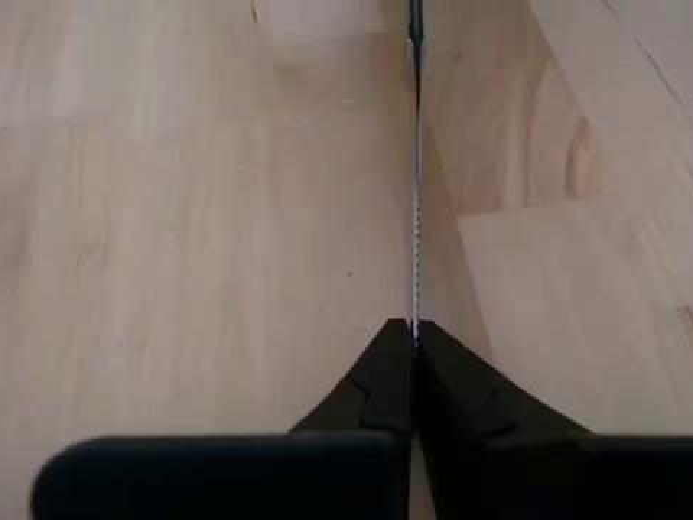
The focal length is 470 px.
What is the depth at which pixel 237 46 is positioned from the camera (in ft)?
0.420

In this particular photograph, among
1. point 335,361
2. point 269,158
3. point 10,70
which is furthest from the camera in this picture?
point 10,70

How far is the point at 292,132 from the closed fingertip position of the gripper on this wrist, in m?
0.059

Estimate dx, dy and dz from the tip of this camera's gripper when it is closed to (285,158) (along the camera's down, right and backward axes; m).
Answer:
(-0.044, -0.030, -0.002)

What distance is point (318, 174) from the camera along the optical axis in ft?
0.355

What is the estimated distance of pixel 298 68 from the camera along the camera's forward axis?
123 mm

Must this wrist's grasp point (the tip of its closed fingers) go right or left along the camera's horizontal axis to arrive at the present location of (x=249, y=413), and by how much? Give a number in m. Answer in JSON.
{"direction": "left", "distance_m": 0.034}

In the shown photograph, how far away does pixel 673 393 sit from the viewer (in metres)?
0.084

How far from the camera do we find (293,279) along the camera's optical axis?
0.324 ft

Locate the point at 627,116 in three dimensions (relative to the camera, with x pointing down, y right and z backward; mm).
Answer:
(-35, 68, -110)

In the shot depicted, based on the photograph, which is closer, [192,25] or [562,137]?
[562,137]

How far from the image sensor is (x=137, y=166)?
11.4 cm

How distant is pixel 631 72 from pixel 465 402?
0.330 ft

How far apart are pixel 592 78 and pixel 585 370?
0.074 m

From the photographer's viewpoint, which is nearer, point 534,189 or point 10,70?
point 534,189

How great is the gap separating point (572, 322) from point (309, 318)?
2.07 inches

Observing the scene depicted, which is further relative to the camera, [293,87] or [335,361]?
[293,87]

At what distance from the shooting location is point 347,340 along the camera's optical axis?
0.092m

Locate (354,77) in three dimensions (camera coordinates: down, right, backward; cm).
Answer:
(-4.6, 0.2, -11.9)

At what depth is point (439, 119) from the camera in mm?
111

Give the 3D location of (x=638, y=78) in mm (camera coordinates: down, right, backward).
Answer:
(-46, 74, -114)

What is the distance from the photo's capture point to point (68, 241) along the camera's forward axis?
0.355ft

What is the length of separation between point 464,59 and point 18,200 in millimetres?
114

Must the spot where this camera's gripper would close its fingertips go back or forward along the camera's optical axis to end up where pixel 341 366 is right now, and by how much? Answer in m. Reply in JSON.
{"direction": "back", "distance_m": 0.018}

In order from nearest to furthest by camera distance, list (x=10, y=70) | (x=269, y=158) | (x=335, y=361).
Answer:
(x=335, y=361), (x=269, y=158), (x=10, y=70)

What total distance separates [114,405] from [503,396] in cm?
7.4
